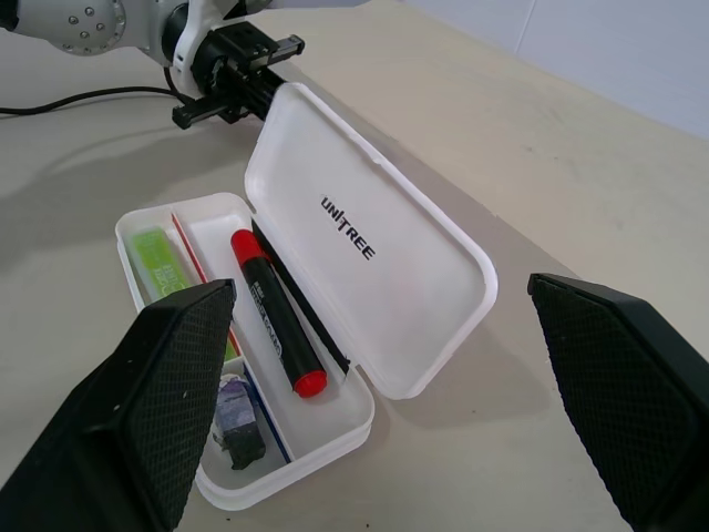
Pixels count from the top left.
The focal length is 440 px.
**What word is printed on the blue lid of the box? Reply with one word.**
White

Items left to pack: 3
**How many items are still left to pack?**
3 items left

**Estimate the true distance between point (389, 347) and the open case @ (334, 433). Answer in centimeters.**
5.3 centimetres.

**Determine whether the open case @ (334, 433) is positioned farther from the camera than point (203, 99). Return a boolean.**
False

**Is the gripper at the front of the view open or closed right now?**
The gripper is open.

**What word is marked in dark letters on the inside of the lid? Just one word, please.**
UNITREE

